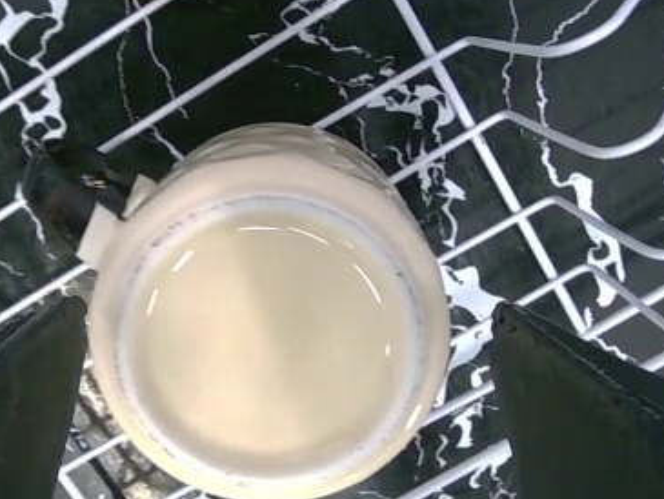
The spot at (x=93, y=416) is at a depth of 27 cm.
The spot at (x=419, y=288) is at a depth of 16 cm.
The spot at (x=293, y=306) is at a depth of 15 cm.
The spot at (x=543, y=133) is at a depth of 26 cm.
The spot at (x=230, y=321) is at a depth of 15 cm.
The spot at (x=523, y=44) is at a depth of 25 cm.
